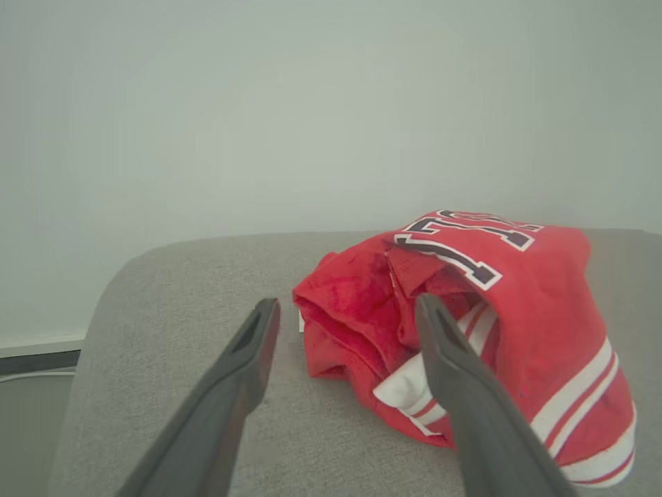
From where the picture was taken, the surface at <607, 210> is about 86 centimeters away.
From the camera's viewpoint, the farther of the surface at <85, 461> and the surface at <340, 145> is the surface at <340, 145>.
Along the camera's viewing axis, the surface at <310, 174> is 59 centimeters out.
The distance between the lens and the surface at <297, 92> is 51 centimeters.
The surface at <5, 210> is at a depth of 48 centimeters.
